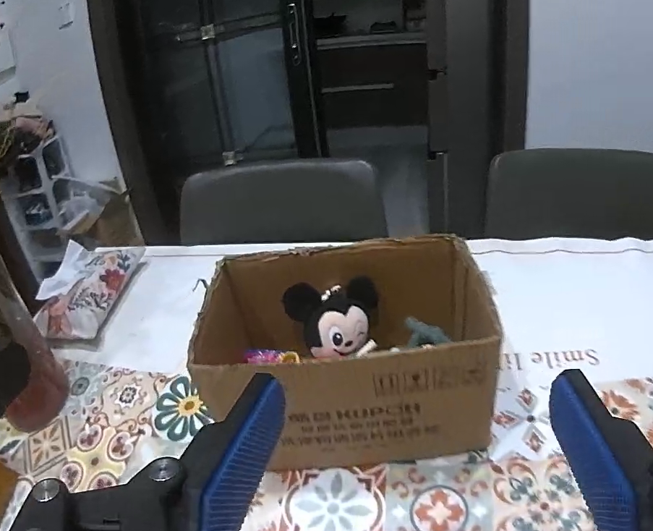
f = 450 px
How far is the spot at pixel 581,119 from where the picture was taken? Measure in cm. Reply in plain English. In this image, the depth of the spot at pixel 581,119 is roughly 124.8 cm.
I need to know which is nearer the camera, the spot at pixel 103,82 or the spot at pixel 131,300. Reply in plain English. Weighing the spot at pixel 103,82 against the spot at pixel 131,300 for camera distance, the nearer is the spot at pixel 131,300.
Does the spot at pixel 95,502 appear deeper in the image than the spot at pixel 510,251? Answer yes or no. No.
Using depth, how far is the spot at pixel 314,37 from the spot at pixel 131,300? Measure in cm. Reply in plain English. The direct distance between the spot at pixel 314,37 and the spot at pixel 131,300 works out to 118.0 cm.
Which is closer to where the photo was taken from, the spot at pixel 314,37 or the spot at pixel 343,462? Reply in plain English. Between the spot at pixel 314,37 and the spot at pixel 343,462, the one closer to the camera is the spot at pixel 343,462.
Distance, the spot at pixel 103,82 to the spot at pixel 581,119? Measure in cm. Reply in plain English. The real-world distance between the spot at pixel 103,82 and the spot at pixel 581,119 is approximately 179.5 cm.
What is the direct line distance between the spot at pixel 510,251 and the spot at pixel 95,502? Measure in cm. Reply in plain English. The real-world distance between the spot at pixel 510,251 and the spot at pixel 95,502 is approximately 65.2 cm.
